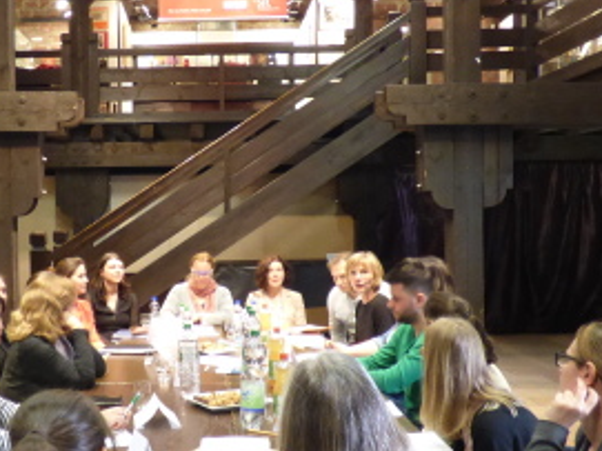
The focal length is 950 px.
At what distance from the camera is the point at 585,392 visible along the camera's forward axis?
2497 millimetres

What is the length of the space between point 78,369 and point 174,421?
860mm

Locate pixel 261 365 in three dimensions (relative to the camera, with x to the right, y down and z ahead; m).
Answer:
(-0.15, 0.51, 3.46)

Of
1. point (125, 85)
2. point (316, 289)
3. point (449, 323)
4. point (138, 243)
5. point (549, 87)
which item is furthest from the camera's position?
point (316, 289)

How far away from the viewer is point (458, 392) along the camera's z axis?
3027 millimetres

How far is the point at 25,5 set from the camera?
15322 mm

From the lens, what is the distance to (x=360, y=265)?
5776 millimetres

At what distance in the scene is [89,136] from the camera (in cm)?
1041

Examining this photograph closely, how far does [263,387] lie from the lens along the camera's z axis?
3.34 m

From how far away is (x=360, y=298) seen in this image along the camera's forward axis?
5.85 meters

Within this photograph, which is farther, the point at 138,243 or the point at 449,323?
the point at 138,243

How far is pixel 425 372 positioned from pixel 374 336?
2481 millimetres

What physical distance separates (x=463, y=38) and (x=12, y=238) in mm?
3430

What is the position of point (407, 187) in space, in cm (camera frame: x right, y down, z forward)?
(131, -47, 1215)

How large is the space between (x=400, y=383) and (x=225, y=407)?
30.3 inches

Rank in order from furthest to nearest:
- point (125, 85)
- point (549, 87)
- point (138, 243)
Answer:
point (125, 85) → point (138, 243) → point (549, 87)

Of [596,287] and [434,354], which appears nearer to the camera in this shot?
[434,354]

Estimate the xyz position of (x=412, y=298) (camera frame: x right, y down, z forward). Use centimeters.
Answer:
(50, 34, 444)

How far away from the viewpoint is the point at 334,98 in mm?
8021

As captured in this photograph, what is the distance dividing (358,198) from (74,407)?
10.5m

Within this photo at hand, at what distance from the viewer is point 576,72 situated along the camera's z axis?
8.79 m

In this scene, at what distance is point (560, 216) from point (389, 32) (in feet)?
18.0

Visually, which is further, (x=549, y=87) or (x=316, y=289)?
(x=316, y=289)
